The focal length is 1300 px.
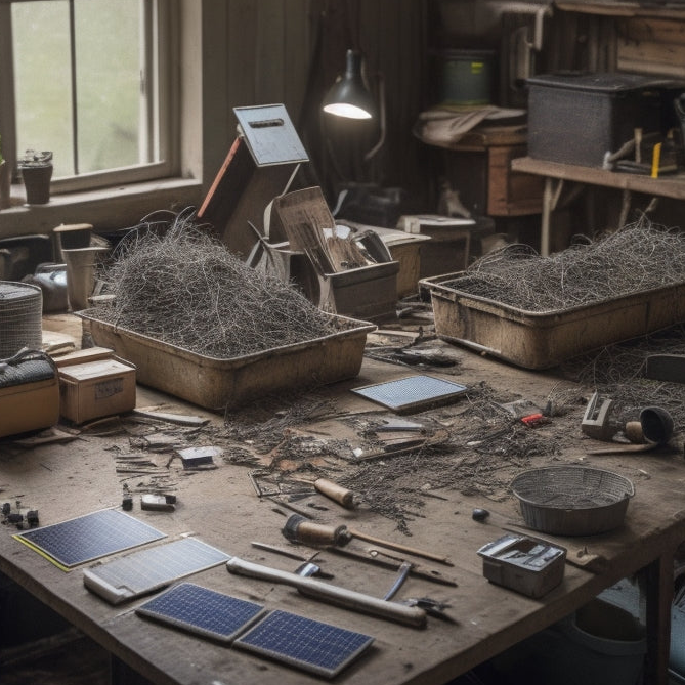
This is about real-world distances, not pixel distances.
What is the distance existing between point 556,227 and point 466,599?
13.5 ft

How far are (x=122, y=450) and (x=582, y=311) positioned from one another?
1680 mm

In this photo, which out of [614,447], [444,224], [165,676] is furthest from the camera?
[444,224]

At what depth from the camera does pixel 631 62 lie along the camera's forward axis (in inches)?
268

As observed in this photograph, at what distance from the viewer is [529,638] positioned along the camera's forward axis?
361cm

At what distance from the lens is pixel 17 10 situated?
215 inches

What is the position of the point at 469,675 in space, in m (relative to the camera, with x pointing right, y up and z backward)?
(0.34, -0.89, -3.47)

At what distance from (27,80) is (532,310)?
2.51 meters

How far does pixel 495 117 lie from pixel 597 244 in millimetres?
1785

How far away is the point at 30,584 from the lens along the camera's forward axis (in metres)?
3.02

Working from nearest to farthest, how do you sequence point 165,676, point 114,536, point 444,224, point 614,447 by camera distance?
point 165,676, point 114,536, point 614,447, point 444,224

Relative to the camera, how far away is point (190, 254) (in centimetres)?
448

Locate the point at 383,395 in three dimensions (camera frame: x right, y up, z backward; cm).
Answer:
(13, -17, -424)

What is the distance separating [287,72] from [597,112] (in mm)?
1534

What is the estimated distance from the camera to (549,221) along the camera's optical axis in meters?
6.71

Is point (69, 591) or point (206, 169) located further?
point (206, 169)

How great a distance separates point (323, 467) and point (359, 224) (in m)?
2.44

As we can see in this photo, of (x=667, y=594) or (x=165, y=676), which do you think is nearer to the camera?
(x=165, y=676)

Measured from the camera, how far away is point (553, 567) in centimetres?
296

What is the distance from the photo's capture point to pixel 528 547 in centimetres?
308

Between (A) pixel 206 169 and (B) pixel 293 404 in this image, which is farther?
(A) pixel 206 169

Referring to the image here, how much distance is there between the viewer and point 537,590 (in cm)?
293

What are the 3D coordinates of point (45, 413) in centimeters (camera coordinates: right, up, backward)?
(-88, -21, -387)
